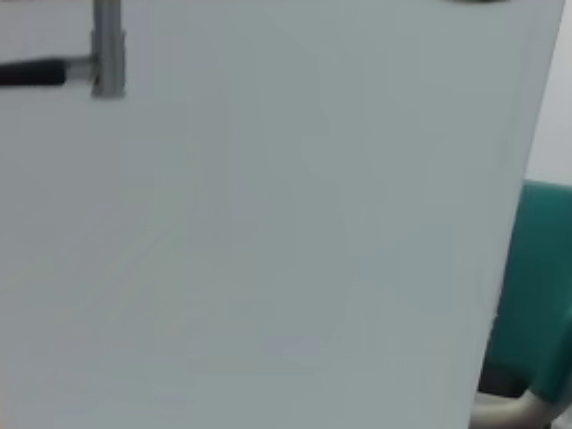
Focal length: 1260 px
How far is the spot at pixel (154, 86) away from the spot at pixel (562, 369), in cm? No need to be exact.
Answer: roughly 89 cm
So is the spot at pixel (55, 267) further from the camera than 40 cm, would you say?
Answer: yes
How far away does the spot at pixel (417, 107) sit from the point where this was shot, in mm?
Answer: roughly 828 mm
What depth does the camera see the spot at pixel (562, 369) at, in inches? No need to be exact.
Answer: roughly 62 in
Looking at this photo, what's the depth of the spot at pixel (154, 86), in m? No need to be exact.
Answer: roughly 0.85 m
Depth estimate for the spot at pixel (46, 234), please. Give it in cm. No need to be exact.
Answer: roughly 86 cm
